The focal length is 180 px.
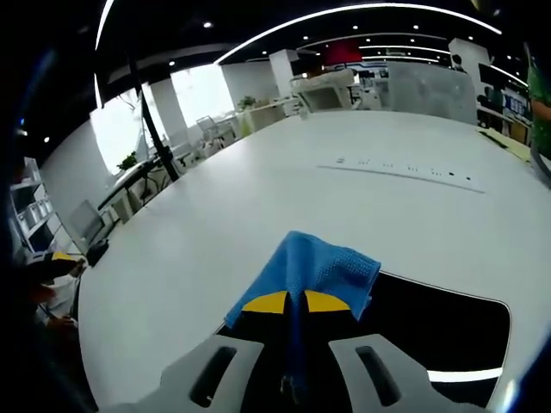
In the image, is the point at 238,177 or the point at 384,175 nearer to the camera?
the point at 384,175

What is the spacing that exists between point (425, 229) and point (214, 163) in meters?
0.546

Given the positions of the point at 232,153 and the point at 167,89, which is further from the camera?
the point at 167,89

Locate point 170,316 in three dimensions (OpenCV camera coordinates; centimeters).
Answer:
(-11.8, 10.8, 13.6)

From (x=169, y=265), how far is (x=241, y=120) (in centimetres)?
380.5

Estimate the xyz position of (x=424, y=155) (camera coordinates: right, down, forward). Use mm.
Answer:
(259, -105, 257)

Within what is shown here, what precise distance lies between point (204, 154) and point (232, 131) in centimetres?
82.3

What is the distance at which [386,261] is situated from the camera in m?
0.134

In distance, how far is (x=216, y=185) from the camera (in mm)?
363

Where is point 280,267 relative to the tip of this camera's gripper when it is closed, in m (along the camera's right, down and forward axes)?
(-0.015, -0.013, 0.005)

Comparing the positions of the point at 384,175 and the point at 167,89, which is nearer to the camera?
the point at 384,175

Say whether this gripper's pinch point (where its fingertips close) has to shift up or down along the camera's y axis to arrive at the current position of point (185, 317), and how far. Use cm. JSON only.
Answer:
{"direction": "down", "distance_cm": 4.8}

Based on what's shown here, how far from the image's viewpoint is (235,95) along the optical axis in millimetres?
4354

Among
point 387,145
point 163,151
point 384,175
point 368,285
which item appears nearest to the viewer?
point 368,285

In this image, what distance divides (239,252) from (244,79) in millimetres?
5959

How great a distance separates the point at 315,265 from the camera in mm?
120

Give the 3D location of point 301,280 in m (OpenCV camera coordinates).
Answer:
(0.011, 0.047, 0.116)

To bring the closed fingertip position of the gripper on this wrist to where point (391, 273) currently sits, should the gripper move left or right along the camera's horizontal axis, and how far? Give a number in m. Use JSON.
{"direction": "right", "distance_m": 0.074}

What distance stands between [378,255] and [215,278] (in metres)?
0.158

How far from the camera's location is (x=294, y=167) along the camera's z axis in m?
0.329

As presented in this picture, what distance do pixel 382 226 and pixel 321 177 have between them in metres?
0.134

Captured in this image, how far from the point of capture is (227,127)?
3.665 metres

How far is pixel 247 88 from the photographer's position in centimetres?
452.0

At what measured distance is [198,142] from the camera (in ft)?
13.226

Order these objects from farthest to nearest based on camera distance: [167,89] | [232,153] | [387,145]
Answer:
[167,89]
[232,153]
[387,145]

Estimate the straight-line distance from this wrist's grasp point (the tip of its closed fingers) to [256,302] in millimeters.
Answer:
44

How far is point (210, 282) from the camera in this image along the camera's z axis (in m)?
0.164
